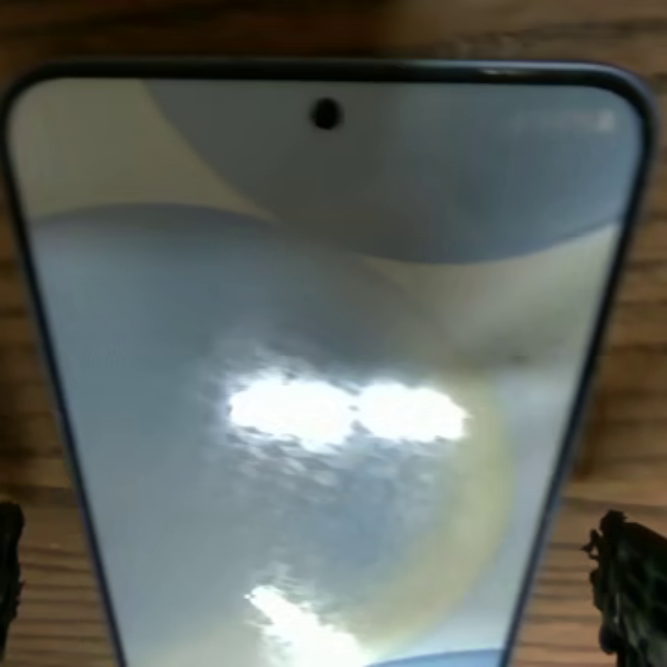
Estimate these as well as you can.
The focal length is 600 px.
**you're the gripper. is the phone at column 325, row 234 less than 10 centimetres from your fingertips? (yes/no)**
yes

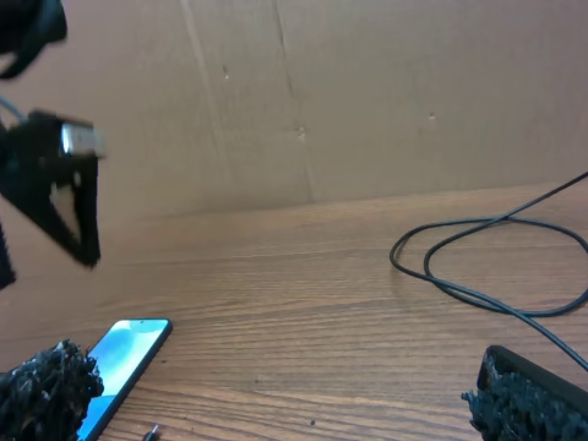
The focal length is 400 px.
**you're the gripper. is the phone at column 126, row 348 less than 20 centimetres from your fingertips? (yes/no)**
no

